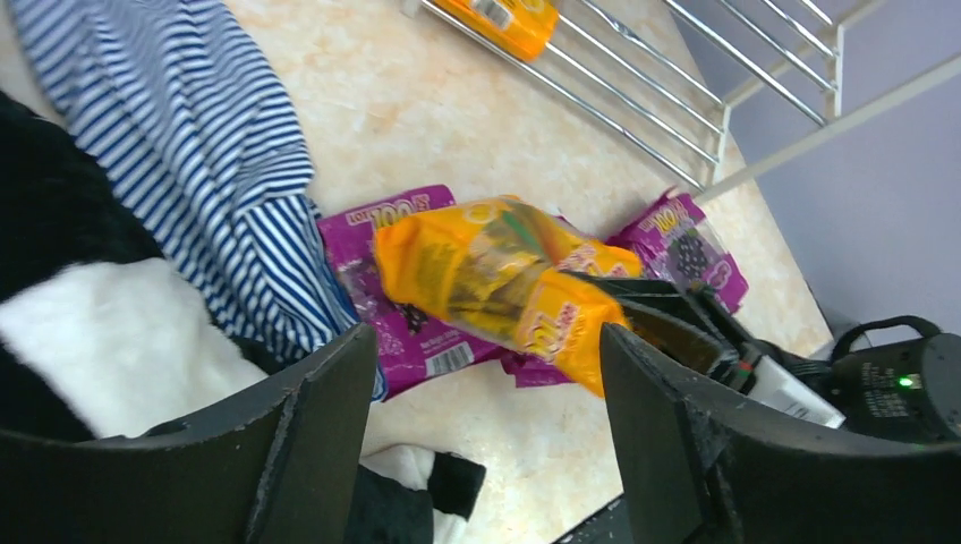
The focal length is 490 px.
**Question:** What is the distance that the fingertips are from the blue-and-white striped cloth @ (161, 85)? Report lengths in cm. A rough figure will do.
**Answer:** The gap is 38cm.

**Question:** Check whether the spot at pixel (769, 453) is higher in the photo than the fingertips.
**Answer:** No.

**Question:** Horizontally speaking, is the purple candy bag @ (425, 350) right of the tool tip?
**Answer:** no

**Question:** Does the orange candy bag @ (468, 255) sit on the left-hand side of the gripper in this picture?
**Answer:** yes

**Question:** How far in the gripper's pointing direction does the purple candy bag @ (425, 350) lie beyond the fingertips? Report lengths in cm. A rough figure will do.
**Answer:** 13cm ahead.

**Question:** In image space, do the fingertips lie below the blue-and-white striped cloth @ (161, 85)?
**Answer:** Yes.

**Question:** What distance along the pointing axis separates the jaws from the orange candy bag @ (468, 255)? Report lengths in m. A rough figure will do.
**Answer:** Still 0.12m.

